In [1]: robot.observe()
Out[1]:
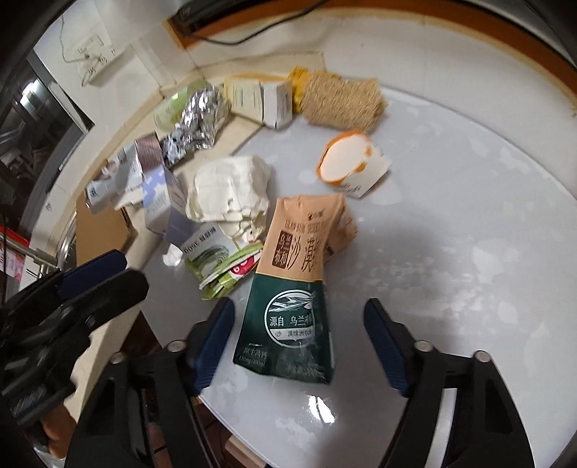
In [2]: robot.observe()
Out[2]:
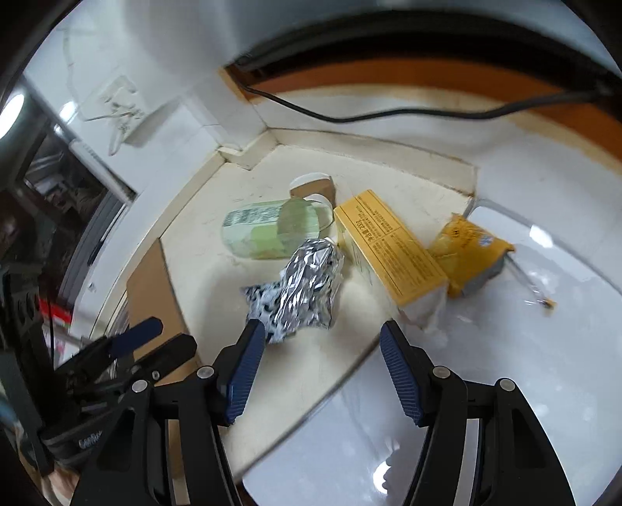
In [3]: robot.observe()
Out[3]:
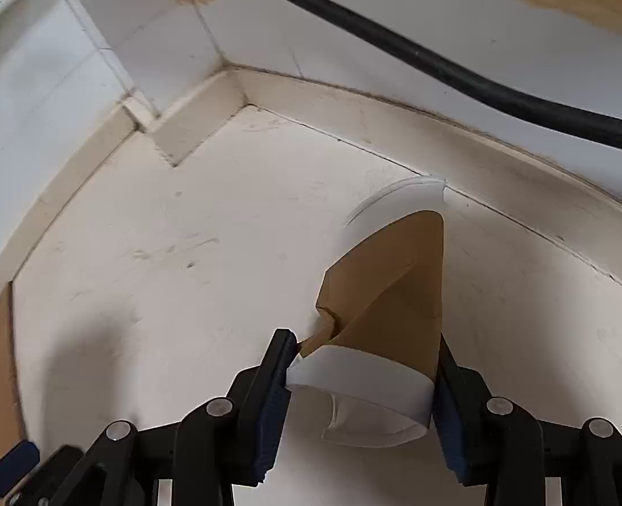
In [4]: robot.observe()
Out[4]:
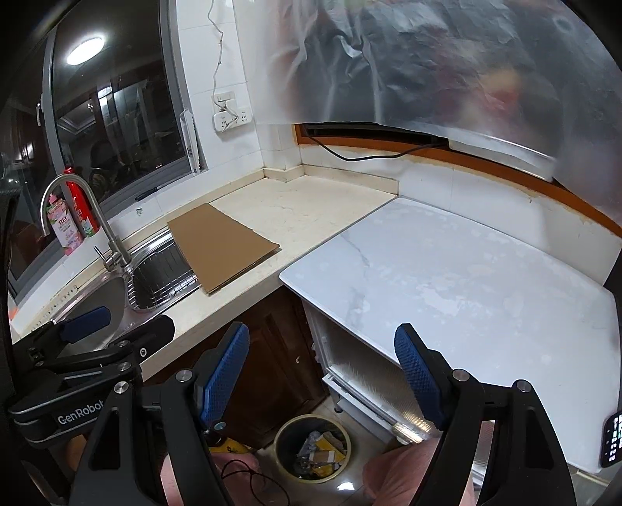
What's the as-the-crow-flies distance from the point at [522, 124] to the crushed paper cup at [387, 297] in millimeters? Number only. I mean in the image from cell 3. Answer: 76
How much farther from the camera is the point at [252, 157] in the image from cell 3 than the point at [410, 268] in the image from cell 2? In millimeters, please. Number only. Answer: 90
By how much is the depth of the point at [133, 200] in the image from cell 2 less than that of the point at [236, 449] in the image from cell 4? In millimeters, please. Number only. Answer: 185
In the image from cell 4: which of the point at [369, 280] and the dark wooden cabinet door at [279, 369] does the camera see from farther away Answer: dark wooden cabinet door at [279, 369]
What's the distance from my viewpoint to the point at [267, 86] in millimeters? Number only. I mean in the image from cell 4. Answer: 603
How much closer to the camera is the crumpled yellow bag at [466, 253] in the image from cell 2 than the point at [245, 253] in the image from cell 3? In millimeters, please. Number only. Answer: 38
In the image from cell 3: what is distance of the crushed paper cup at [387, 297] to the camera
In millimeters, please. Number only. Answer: 101
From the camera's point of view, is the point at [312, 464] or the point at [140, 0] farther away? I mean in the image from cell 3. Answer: point at [140, 0]
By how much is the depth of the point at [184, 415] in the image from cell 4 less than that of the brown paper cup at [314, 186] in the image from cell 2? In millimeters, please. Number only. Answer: 238
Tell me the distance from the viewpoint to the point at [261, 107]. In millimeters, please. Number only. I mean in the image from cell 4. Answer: 686
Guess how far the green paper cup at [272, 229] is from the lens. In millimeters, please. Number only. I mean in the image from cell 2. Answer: 207
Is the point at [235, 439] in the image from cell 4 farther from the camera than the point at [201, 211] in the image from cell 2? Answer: Yes
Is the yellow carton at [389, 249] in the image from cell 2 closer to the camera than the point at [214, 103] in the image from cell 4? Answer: Yes
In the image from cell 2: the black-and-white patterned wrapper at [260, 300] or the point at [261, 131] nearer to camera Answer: black-and-white patterned wrapper at [260, 300]
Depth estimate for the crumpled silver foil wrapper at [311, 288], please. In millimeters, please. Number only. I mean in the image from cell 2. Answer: 183
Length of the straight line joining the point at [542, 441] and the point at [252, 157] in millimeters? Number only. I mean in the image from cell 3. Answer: 236
